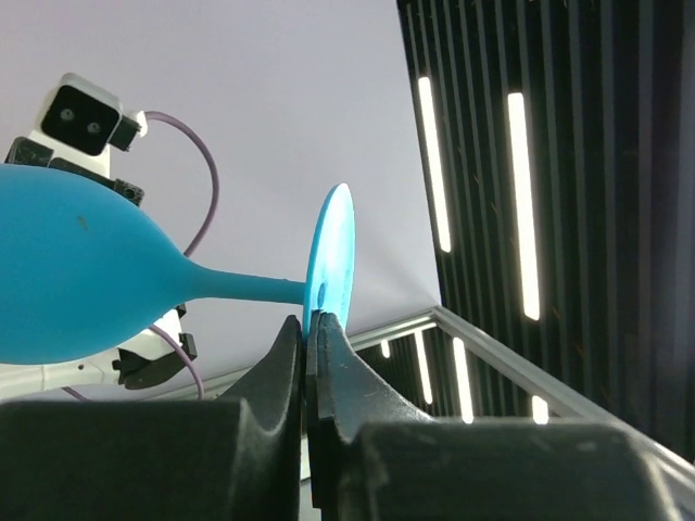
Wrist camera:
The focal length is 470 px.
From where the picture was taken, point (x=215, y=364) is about 0.91 metres away.
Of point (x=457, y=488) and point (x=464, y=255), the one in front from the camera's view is point (x=457, y=488).
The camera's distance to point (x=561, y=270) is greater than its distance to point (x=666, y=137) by 0.63 metres.
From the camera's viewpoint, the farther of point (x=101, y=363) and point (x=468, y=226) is point (x=468, y=226).
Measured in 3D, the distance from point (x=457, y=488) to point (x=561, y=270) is 2.41 metres.
